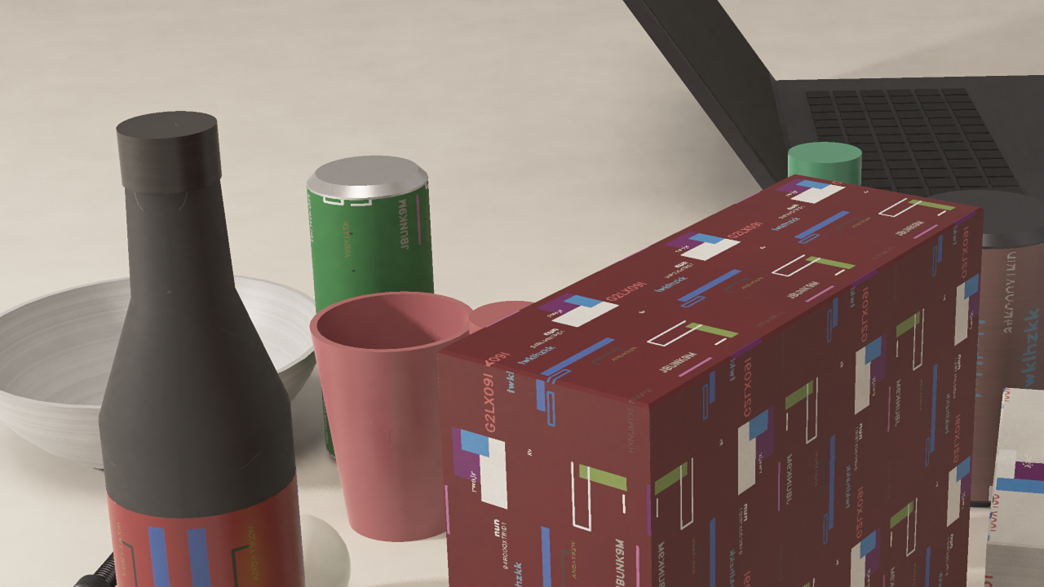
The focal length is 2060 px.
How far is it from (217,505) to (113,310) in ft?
1.338

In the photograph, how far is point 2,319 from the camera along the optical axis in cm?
97.7

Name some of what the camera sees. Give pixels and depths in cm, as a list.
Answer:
- bottle (192, 386): 62.0 cm

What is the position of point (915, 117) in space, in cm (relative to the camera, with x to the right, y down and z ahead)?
(26.4, -11.8, 138.1)

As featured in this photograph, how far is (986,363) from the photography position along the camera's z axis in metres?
0.842

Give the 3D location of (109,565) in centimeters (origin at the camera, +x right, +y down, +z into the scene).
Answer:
(-16.4, 10.8, 82.2)

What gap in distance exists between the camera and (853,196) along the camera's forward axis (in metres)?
0.590

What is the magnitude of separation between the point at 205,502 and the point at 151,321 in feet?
0.189

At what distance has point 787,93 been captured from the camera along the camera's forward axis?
1.454 meters

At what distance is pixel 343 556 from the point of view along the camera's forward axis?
78.6 centimetres

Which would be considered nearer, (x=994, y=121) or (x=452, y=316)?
(x=452, y=316)

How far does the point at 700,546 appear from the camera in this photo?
48.6 centimetres

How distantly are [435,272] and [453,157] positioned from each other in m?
0.225

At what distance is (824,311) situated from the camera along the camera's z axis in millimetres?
513

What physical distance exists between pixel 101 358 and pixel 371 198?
208 millimetres

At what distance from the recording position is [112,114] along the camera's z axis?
59.40 inches

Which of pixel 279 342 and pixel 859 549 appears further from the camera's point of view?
pixel 279 342

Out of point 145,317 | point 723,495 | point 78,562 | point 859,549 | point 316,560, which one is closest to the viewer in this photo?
point 723,495
